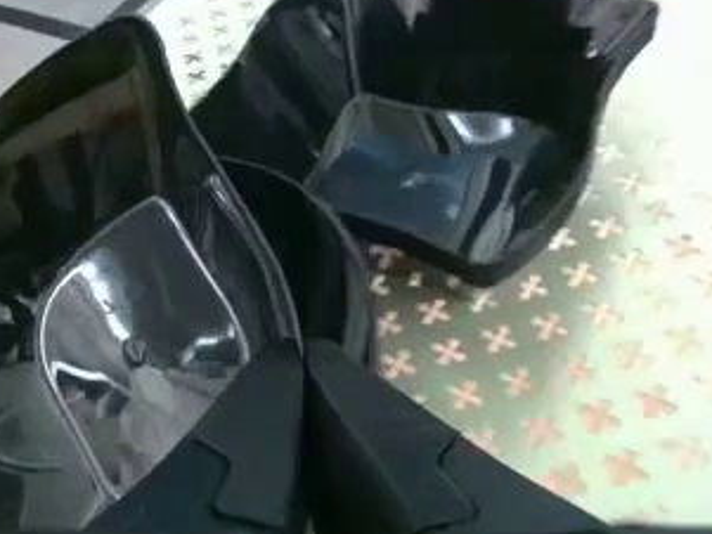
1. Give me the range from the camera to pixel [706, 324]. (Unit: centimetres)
17.3 cm
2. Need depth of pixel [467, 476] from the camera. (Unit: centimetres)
7.1 cm
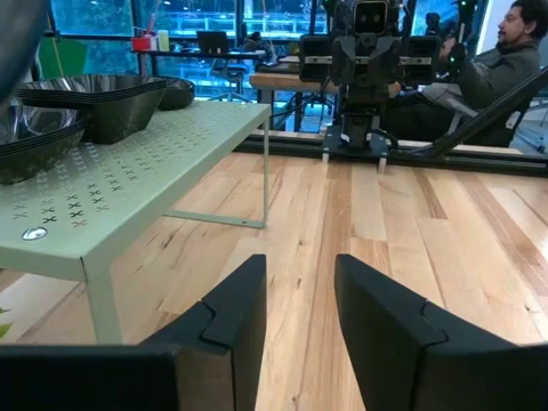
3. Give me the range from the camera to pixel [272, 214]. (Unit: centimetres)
51.0 cm
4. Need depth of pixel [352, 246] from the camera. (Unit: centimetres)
44.0 cm
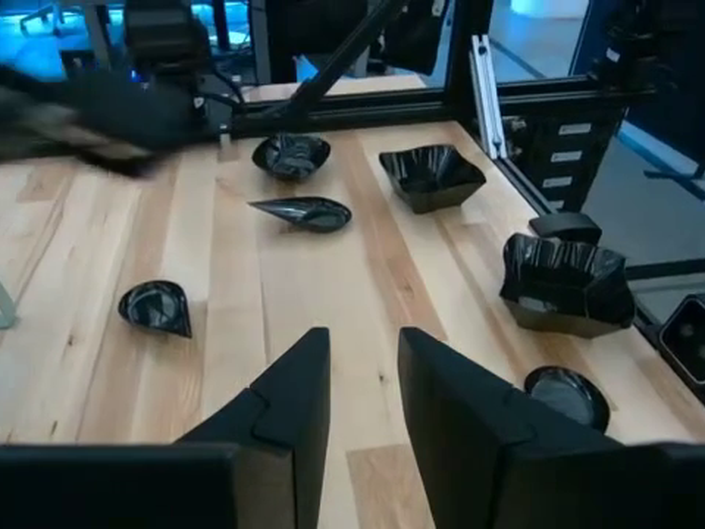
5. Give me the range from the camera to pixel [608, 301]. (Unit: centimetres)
35.4 cm
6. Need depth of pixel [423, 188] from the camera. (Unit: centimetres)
49.6 cm
